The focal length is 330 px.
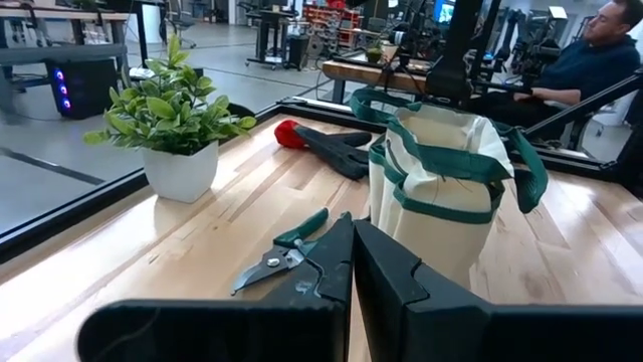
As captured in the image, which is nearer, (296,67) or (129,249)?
(129,249)

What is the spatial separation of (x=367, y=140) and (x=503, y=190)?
17.34 inches

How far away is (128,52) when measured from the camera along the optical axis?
3.270 meters

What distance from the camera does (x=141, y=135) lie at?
0.340 metres

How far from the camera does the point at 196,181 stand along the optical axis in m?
0.396

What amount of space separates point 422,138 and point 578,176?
1.607ft

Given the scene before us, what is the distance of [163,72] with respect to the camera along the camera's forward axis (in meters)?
0.355

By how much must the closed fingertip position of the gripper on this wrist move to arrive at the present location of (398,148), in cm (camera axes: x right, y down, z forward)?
(5.0, -4.8, 15.4)

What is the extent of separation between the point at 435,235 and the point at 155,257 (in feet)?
0.852

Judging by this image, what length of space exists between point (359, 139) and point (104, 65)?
3.056 metres

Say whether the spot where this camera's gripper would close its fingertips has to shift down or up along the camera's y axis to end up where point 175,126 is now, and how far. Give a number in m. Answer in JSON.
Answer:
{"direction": "up", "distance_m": 0.077}

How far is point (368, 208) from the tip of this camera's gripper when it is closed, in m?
0.339

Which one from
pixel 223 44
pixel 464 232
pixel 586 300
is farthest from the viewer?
pixel 223 44

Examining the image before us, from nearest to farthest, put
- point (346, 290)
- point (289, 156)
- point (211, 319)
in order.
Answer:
point (211, 319) < point (346, 290) < point (289, 156)

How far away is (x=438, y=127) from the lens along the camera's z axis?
1.260 ft

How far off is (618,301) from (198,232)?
451mm

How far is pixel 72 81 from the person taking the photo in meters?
2.616

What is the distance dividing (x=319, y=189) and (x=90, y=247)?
28.1cm

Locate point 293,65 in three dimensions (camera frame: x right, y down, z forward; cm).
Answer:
(-39.2, -153.5, 423.4)

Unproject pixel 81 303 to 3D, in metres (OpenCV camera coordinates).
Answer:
(-0.195, 0.096, 0.259)

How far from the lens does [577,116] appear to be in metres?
0.635

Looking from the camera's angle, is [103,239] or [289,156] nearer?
[103,239]

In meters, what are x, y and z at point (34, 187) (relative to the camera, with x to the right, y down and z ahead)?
(-1.634, 0.022, 1.817)

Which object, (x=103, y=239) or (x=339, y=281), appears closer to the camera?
(x=339, y=281)

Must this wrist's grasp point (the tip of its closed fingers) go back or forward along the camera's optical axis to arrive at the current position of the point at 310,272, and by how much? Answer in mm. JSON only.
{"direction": "back", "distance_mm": 40}

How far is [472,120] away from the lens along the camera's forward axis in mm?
377

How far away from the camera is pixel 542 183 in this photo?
0.895 ft
